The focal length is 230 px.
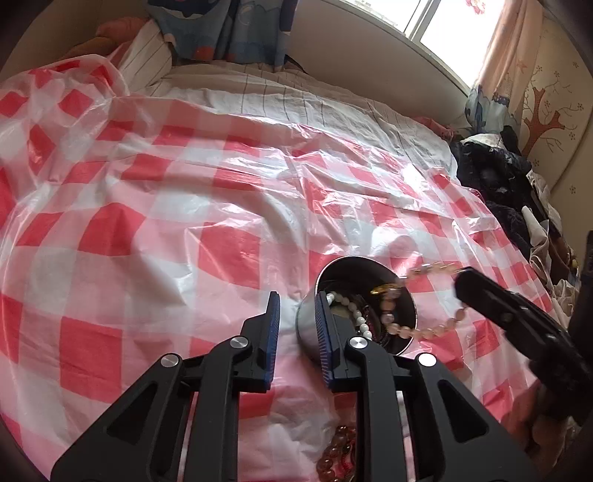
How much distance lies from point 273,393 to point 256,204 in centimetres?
17.8

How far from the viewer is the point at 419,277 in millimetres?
258

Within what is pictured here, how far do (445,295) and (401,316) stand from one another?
0.118 metres

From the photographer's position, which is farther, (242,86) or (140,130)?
(242,86)

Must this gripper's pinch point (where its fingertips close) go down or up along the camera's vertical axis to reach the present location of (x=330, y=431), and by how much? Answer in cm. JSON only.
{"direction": "down", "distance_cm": 10.8}

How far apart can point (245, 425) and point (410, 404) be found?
0.103 meters

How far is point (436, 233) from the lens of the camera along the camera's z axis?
343mm

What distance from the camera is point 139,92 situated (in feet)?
1.124

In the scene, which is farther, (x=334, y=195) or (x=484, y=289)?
(x=334, y=195)

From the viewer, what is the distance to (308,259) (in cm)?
23.0

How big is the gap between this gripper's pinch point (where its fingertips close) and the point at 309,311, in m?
0.047

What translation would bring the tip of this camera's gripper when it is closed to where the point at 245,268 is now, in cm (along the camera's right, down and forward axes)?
(-4.0, -1.2, 5.7)

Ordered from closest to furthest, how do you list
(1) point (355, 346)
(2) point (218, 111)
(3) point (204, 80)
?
(1) point (355, 346), (2) point (218, 111), (3) point (204, 80)

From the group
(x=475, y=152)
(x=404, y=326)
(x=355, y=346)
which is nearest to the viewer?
(x=355, y=346)

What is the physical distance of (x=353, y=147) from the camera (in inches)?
17.29

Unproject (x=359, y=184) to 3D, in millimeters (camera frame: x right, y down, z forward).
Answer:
(103, -91, 345)

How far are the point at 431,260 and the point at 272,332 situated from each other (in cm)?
28.7

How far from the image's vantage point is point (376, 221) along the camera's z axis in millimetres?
306

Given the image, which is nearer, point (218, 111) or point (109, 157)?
point (109, 157)

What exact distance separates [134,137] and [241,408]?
0.367 meters

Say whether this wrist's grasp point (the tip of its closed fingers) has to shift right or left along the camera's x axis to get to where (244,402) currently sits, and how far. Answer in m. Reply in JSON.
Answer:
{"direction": "left", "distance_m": 0.030}

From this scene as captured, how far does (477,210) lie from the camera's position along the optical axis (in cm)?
45.0

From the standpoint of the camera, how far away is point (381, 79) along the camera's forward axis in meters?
0.790

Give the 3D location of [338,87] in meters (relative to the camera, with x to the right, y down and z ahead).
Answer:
(0.172, -0.595, 0.728)

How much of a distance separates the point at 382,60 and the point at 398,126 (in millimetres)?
376

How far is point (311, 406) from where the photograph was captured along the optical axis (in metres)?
0.131

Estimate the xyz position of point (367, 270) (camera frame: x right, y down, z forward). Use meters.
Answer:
(0.069, 0.027, 0.205)
